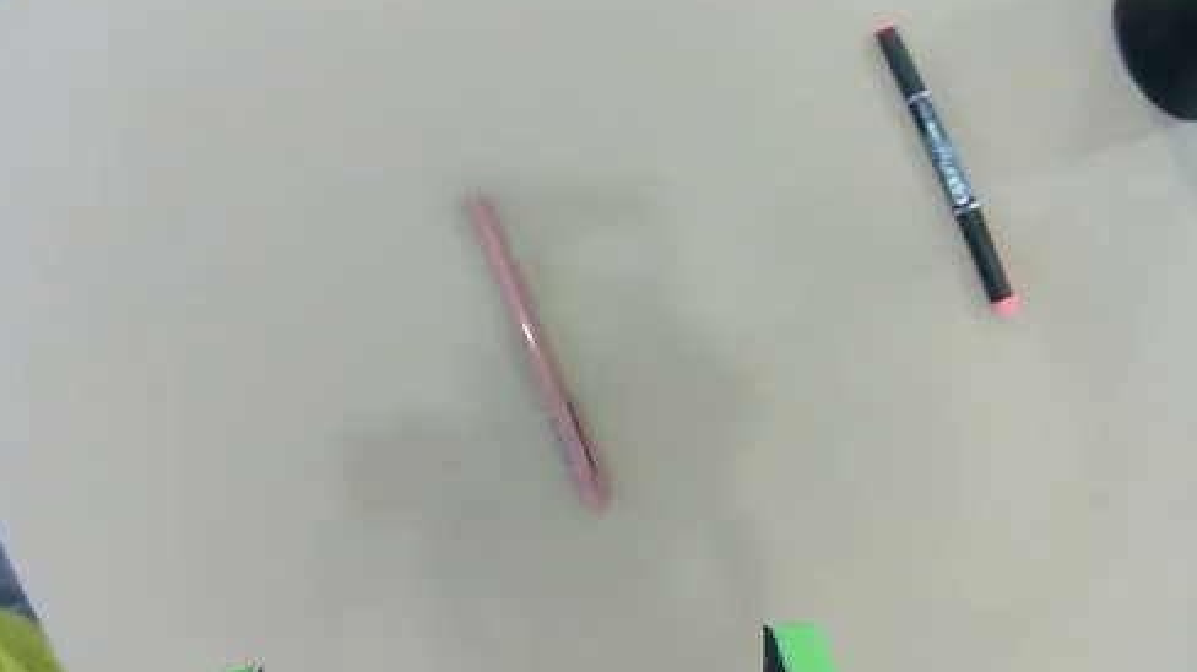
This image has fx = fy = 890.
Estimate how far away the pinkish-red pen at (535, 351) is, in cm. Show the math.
Actual span ≈ 14.4 cm
Endpoints: (473, 200), (601, 508)
Span in pixels = √((601 - 473)² + (508 - 200)²) = 334 px
Distance from the camera = focal length · actual span / span in pixels = 890 · 14.4 / 334 = 38.4 cm
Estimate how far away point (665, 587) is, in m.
0.39
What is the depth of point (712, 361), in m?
0.37
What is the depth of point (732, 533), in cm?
38.2
